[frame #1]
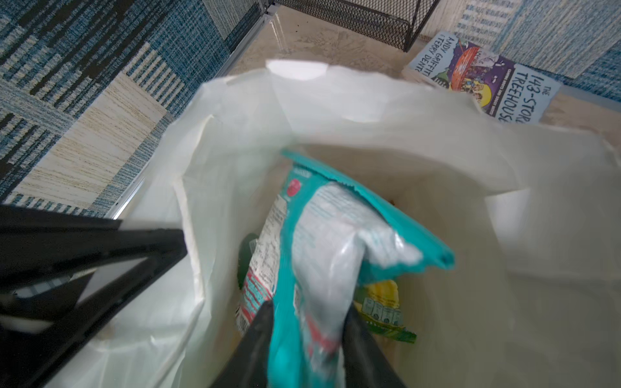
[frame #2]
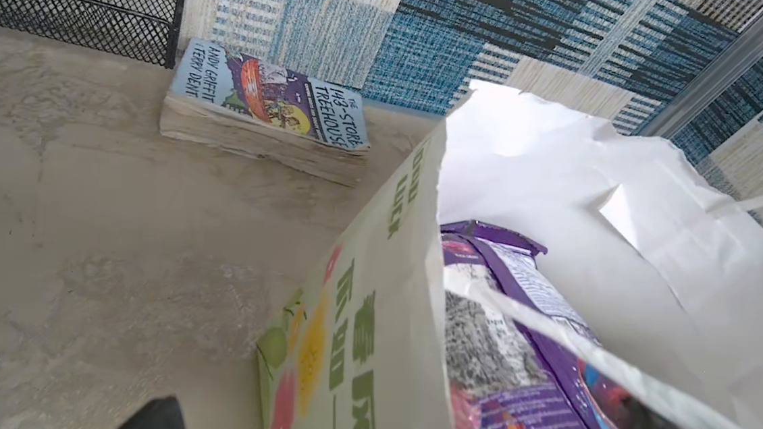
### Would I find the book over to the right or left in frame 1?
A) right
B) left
A

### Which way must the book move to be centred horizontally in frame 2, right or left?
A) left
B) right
B

